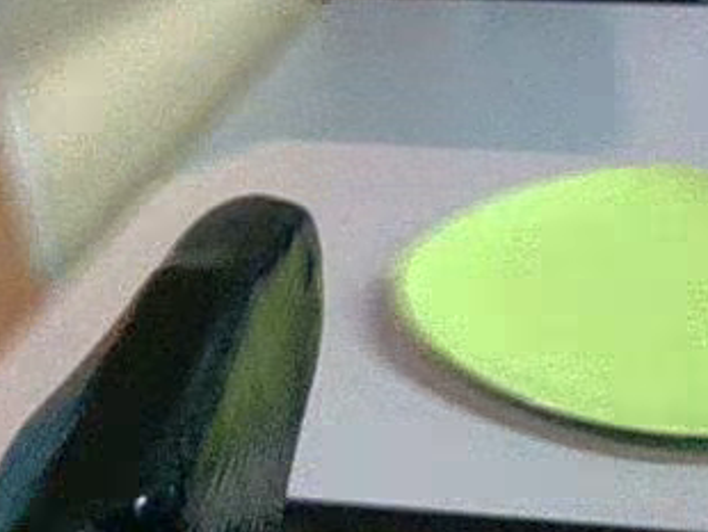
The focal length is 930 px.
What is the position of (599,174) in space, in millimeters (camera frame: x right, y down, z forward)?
(142, -53, 527)

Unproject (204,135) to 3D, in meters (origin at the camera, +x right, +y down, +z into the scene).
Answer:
(-0.106, -0.094, 0.671)

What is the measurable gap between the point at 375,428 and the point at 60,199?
27.0 centimetres

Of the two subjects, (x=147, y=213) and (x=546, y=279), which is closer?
(x=546, y=279)

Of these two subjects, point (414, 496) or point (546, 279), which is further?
point (546, 279)

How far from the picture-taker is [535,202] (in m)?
0.511

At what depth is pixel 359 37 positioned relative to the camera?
85.6 cm

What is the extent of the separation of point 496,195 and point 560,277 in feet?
0.351

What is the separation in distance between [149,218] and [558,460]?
0.299 meters

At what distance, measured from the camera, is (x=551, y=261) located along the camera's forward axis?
465 millimetres

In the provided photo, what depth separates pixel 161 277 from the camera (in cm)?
8.3

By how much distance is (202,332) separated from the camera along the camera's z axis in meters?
0.075

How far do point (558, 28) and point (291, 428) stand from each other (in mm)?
804

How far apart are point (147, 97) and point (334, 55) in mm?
218

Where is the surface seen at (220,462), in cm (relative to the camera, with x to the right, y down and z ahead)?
(-0.9, 1.4, 7.1)

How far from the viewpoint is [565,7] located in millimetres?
889

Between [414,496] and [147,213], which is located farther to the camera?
[147,213]

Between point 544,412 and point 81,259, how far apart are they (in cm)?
32.6

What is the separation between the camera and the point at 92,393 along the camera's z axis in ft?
0.234

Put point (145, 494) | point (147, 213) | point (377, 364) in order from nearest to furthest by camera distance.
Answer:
point (145, 494), point (377, 364), point (147, 213)

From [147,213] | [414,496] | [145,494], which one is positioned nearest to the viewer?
[145,494]

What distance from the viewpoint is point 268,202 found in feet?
0.324

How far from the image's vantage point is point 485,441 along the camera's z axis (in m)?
0.368
